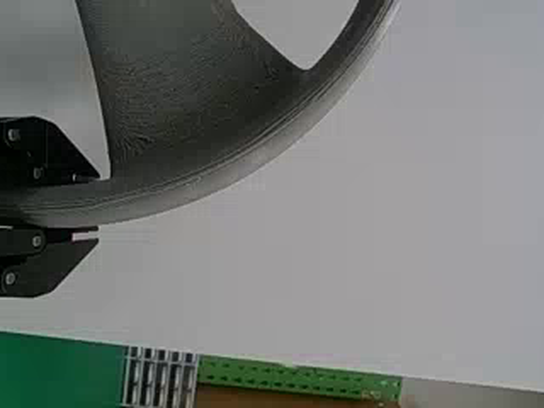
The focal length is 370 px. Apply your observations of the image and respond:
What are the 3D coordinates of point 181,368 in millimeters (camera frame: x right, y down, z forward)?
(-282, 507, 1107)

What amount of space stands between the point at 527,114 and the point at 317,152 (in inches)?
8.53

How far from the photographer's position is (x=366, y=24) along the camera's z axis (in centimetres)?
12.5

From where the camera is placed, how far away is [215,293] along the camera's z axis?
1.186 feet

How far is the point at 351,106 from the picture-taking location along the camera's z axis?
358mm

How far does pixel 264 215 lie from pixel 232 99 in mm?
226

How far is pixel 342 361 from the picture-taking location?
385mm

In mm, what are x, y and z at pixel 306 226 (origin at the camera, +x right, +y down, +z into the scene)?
(34, 23, 366)

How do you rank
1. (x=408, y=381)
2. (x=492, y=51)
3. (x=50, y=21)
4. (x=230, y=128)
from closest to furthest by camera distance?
1. (x=230, y=128)
2. (x=50, y=21)
3. (x=492, y=51)
4. (x=408, y=381)

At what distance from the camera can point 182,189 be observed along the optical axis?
0.115 m

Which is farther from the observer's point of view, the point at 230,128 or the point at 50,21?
the point at 50,21

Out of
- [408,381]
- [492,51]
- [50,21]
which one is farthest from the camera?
[408,381]

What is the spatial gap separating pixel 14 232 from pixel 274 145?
0.082m

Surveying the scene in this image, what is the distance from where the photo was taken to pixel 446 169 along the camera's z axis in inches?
14.84

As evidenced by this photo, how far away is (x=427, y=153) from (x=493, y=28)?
0.443ft

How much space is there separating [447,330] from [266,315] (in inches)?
7.61

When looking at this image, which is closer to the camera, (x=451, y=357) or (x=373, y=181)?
(x=373, y=181)

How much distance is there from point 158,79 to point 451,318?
384 millimetres

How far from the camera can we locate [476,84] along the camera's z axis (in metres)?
0.372

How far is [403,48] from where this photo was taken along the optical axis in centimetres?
35.9

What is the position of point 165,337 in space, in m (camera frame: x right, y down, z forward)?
(-0.107, 0.134, 0.359)

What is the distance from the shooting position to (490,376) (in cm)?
40.6

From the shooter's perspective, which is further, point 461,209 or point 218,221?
point 461,209
